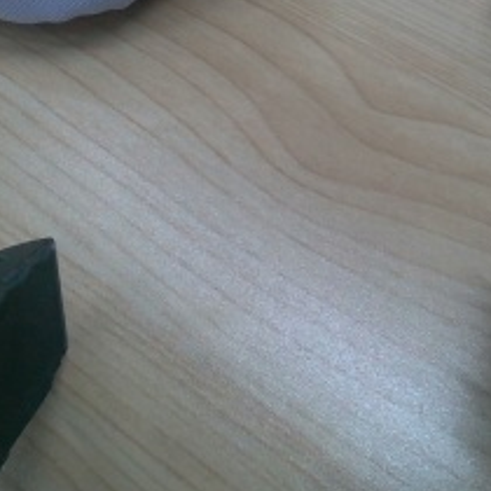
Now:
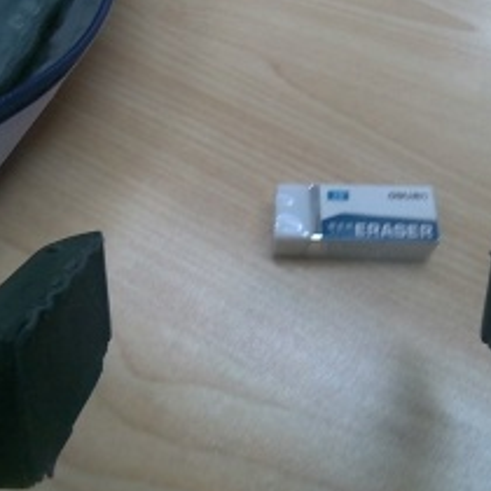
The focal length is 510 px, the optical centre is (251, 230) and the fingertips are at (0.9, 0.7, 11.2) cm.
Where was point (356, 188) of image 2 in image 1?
out of view
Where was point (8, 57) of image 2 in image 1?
out of view
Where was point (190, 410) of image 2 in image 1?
[434, 142]
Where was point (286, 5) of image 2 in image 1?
out of view
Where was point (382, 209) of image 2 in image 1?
out of view
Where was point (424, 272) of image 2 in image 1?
out of view
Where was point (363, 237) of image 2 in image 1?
out of view
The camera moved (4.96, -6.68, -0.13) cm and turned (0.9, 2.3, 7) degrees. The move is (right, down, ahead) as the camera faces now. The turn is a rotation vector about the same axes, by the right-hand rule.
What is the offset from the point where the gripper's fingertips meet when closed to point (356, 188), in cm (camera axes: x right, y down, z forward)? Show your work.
Match in image 1: out of view, so can't triangulate
Depth by eye ≈ 13.8 cm
Right of the camera = (x - centre x) × depth / focal length = (356 - 251) × 13.8 / 510 = 2.8 cm
Down from the camera = (y - centre y) × depth / focal length = (188 - 230) × 13.8 / 510 = -1.1 cm
Offset = (right, down, depth) - fingertips = (2.8, -1.1, 13.8) - (0.9, 0.7, 11.2) = (1.9, -1.8, 2.6) cm
Between the fingers? no
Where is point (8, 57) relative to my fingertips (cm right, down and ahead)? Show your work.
Match in image 1: out of view, so can't triangulate
Depth by eye ≈ 16.2 cm
Right of the camera = (x - centre x) × depth / focal length = (8 - 251) × 16.2 / 510 = -7.7 cm
Down from the camera = (y - centre y) × depth / focal length = (57 - 230) × 16.2 / 510 = -5.5 cm
Offset = (right, down, depth) - fingertips = (-7.7, -5.5, 16.2) - (0.9, 0.7, 11.2) = (-8.6, -6.2, 5.0) cm
Between the fingers? no
